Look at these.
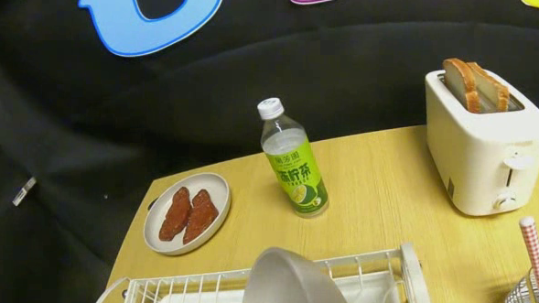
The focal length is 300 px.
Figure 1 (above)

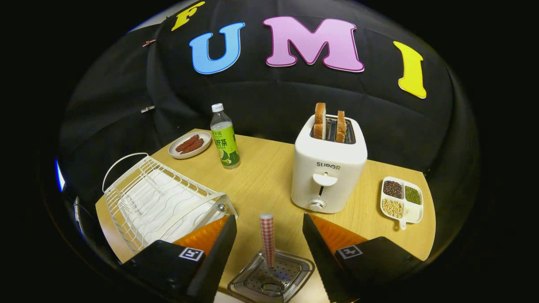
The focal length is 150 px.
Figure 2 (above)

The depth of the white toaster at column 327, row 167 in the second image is twenty centimetres.
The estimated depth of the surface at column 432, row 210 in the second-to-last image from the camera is thirty-eight centimetres.
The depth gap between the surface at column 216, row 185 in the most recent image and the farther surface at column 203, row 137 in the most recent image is twenty-five centimetres.
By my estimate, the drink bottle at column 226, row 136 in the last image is thirty-seven centimetres from the camera.
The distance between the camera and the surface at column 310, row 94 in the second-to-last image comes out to sixty-three centimetres.
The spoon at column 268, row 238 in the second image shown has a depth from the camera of thirteen centimetres.
